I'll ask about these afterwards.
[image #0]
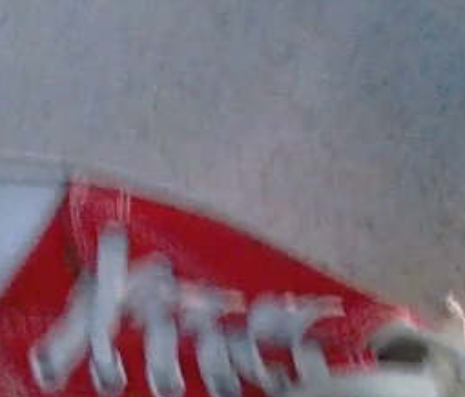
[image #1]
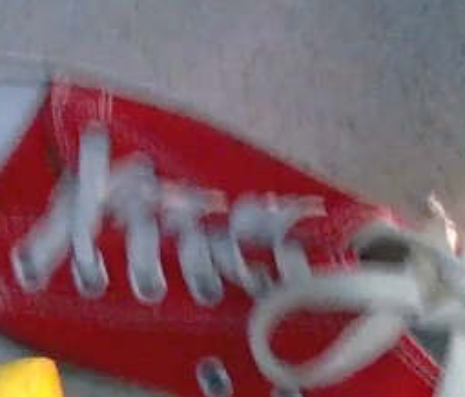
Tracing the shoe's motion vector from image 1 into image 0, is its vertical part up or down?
Down.
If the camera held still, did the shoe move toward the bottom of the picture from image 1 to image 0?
Yes.
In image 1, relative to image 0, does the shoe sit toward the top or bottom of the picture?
Top.
